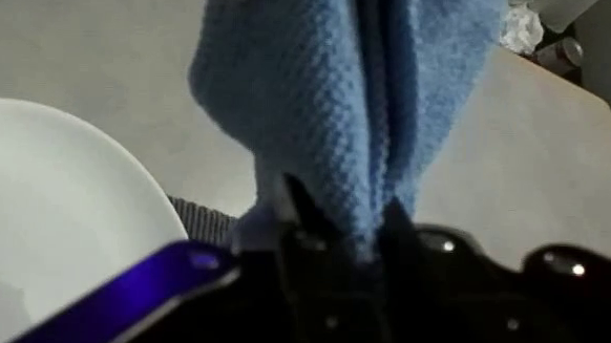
From where the picture was taken, the spot at (504,242) is about 47 cm away.
Comparing the spot at (508,305) and the spot at (167,236), the more distant object is the spot at (167,236).
Of the spot at (118,116) and the spot at (235,74), nearest the camera position is the spot at (235,74).
The camera sees the spot at (111,245) at a depth of 27 cm.
The spot at (27,39) sits 29 cm from the camera.
The vector from the spot at (111,245) to the spot at (27,39) has a length of 9 cm.
